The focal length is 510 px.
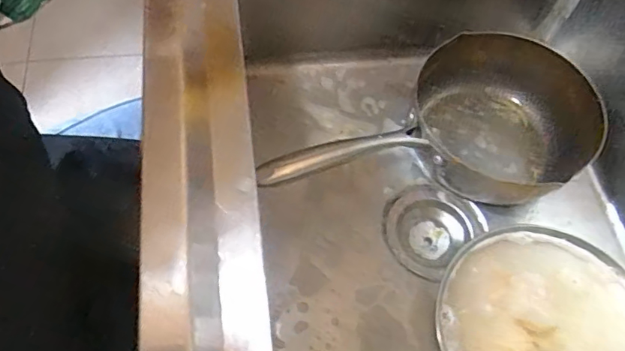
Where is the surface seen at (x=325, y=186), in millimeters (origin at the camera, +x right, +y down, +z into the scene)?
(14, 13, 598)

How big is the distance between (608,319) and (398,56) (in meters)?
0.37

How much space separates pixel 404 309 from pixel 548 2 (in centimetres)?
41.8

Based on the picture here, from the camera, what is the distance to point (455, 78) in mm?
665

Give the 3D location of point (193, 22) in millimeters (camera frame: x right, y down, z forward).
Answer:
(-89, -114, 368)

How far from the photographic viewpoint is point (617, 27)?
0.58 meters

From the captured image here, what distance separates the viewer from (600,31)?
60.4 cm

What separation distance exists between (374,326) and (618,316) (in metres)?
0.24

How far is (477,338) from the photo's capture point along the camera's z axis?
0.52m

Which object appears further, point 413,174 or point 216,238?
point 413,174

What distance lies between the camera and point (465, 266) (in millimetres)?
545

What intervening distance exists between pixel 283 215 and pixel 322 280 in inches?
3.28

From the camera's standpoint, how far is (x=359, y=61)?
65.9cm

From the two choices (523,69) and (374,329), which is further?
(523,69)

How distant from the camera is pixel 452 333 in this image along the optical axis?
1.700ft

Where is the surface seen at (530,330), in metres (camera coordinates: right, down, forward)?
(0.217, 0.155, 0.532)

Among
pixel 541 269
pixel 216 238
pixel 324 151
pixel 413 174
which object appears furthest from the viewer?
pixel 413 174

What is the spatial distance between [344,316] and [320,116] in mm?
242

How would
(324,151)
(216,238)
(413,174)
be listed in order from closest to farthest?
(216,238) < (324,151) < (413,174)

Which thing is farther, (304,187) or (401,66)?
(401,66)

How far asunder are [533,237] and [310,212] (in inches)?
9.57

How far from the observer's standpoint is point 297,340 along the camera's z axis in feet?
1.68

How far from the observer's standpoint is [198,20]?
0.37 meters
